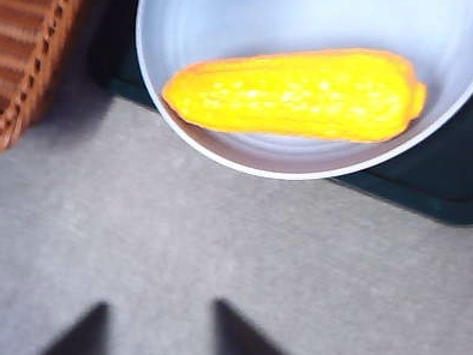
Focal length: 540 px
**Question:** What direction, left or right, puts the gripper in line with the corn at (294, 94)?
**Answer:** It's right for the corn at (294, 94).

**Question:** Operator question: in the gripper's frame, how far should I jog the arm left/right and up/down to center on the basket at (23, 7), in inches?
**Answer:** Move the gripper 3.8 in left and 2.0 in up.

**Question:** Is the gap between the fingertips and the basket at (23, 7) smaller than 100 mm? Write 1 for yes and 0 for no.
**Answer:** 0

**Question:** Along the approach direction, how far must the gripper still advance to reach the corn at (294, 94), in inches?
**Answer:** 6.8 in ahead.

